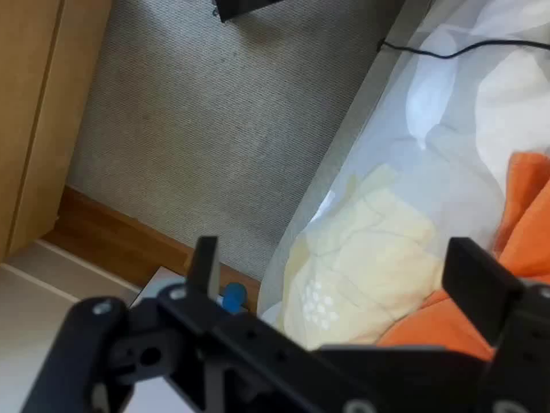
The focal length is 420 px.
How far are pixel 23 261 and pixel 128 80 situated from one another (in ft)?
2.21

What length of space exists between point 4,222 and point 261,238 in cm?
76.1

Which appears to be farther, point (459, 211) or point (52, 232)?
point (52, 232)

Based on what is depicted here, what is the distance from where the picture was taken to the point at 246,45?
3.835 ft

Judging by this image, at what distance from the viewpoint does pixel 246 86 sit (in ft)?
3.96

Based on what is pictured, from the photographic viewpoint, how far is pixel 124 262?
146.0 centimetres

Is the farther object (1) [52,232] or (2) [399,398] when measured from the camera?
(1) [52,232]

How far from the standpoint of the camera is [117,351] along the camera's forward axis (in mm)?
98

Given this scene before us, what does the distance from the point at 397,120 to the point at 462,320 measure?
28.3 cm

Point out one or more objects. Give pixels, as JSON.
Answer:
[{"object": "thin black cable", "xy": [501, 42]}]

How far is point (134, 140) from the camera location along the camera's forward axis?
1.30 m

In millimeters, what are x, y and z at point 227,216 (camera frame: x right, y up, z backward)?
(-154, -32, -1350)

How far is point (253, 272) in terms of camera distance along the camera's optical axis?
4.636 feet

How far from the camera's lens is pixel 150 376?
0.11 metres

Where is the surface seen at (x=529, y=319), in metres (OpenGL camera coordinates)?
(0.059, -0.026, -0.101)

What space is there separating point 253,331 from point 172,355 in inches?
1.35

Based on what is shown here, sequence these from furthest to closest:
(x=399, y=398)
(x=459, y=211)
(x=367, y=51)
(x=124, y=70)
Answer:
(x=124, y=70) → (x=367, y=51) → (x=459, y=211) → (x=399, y=398)

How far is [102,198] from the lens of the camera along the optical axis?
1388 millimetres
